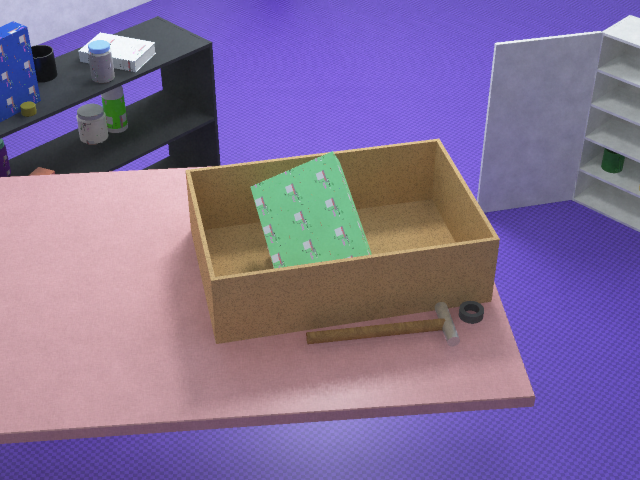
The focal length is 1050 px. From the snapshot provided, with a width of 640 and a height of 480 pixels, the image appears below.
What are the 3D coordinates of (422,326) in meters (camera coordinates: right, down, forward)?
(0.212, 0.179, 2.166)

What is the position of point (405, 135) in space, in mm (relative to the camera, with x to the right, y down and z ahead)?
(347, -425, 4249)

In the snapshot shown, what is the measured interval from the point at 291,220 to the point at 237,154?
1931mm

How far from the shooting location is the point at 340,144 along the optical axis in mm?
4195

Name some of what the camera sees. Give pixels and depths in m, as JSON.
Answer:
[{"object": "box", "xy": [310, 214], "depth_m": 2.236}]

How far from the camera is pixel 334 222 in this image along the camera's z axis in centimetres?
221.0

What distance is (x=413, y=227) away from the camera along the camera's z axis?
2.47m

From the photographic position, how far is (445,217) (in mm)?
2471

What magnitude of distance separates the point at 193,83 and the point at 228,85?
1.26 m

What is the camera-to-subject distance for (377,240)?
2.43 meters

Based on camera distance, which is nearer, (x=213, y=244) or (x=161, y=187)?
(x=213, y=244)

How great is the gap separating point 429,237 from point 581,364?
1.02 m

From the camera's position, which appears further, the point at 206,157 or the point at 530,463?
the point at 206,157

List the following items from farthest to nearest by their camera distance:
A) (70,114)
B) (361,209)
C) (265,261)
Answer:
(70,114), (361,209), (265,261)

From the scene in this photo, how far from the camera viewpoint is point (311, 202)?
2.25m

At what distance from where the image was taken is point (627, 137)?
3.72m

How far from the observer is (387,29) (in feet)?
16.43

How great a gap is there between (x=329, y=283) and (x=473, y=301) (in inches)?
12.97
